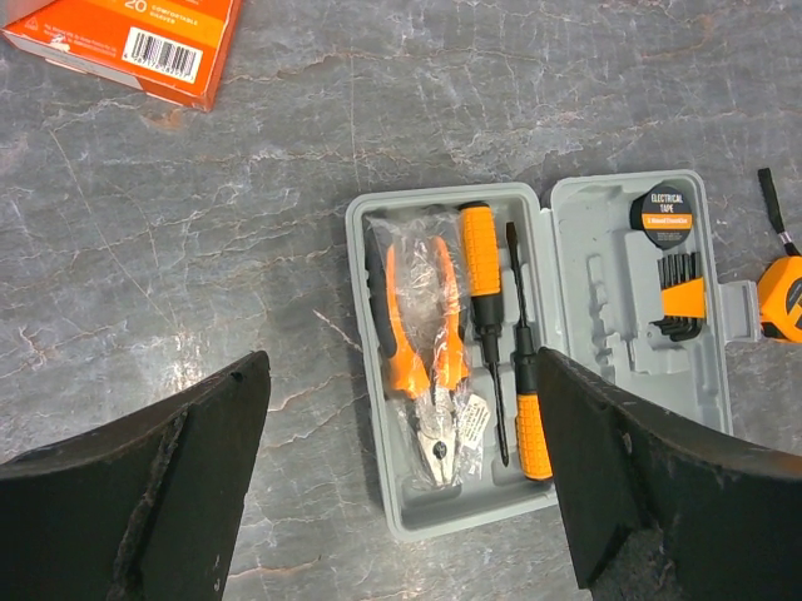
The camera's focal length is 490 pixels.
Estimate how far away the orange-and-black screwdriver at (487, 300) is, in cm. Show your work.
Real span: about 16.0 cm
Edges: (475, 203), (508, 463)
Span in pixels = sqrt((508 - 475)^2 + (463 - 203)^2) = 262 px
Distance from the camera = focal length * real span / span in pixels = 490 * 16.0 / 262 = 29.9 cm
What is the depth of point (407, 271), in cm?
28.0
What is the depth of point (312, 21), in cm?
29.3
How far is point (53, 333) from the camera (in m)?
0.26
